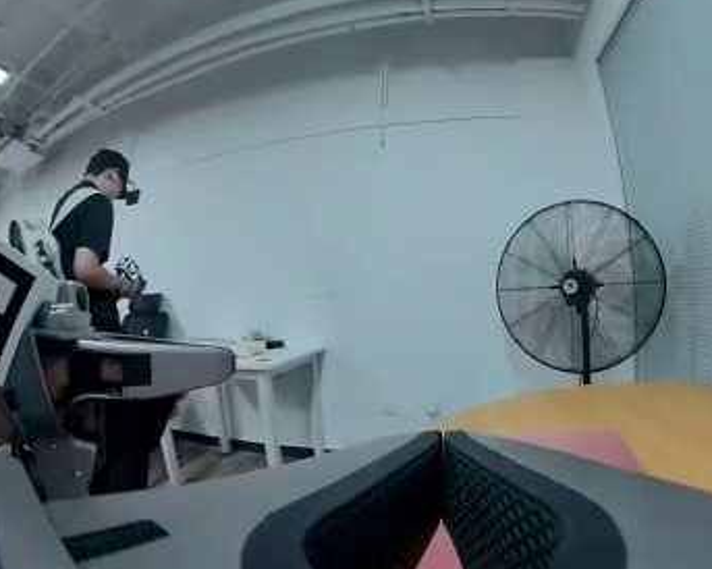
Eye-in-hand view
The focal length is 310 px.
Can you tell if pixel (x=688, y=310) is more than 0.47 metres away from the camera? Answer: yes
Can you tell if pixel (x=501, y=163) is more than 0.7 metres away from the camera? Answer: yes
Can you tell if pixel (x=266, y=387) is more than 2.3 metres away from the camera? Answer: no
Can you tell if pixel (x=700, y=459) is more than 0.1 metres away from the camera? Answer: yes
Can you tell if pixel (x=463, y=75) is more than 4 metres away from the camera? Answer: no
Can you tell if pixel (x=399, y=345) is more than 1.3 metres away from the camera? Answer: yes
